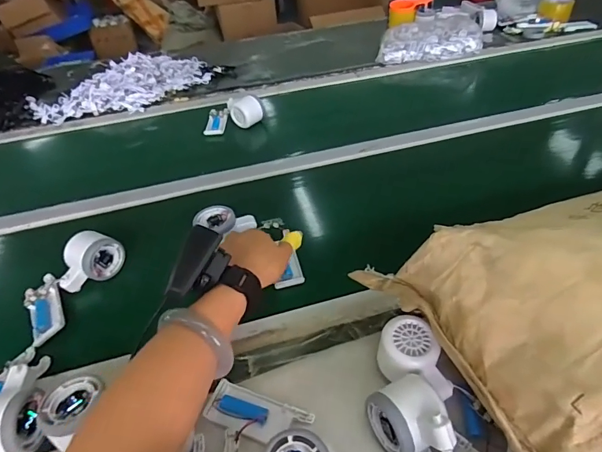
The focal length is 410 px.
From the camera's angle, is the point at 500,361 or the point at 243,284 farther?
the point at 243,284

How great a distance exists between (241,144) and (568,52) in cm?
110.6

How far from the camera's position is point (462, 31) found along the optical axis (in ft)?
3.37

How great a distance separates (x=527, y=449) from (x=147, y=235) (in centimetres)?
62.6

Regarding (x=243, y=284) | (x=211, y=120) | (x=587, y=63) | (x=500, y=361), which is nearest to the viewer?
(x=500, y=361)

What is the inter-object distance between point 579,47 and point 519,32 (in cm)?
25.6

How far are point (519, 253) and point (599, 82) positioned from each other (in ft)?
4.22

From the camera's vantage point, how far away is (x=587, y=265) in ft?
0.89

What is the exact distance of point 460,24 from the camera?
41.44 inches

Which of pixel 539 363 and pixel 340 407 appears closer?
pixel 539 363

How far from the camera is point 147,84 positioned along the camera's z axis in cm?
102.0

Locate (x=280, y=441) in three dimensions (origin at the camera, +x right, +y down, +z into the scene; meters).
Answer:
(-0.016, 0.176, 0.335)

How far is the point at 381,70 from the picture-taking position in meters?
1.05

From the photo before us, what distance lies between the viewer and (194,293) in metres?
0.36

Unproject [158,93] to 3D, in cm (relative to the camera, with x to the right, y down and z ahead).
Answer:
(-34.8, -32.4, 101.5)

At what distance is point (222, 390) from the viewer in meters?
0.42

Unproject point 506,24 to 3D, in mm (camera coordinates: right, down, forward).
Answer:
(612, -600, 1177)

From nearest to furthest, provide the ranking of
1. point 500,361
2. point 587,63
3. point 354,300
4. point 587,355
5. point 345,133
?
point 587,355, point 500,361, point 354,300, point 345,133, point 587,63

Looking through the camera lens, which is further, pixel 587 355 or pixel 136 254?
pixel 136 254

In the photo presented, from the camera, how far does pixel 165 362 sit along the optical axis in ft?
0.99

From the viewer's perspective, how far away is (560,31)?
113.5 cm

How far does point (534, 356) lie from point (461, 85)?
984 mm

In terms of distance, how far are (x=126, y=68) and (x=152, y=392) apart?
0.95 metres
